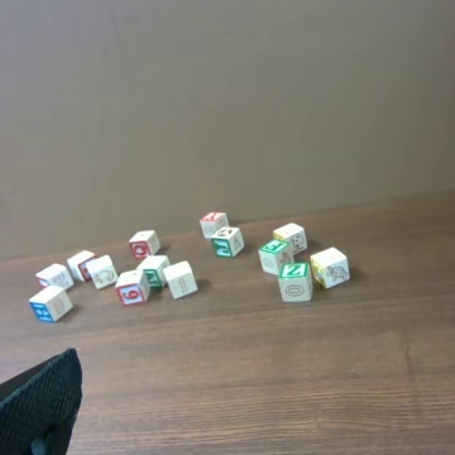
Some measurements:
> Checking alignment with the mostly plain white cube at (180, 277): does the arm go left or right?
left
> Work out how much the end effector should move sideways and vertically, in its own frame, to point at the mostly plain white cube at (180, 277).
left 11.7 cm and down 18.1 cm
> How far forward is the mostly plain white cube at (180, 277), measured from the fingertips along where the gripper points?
33.7 cm
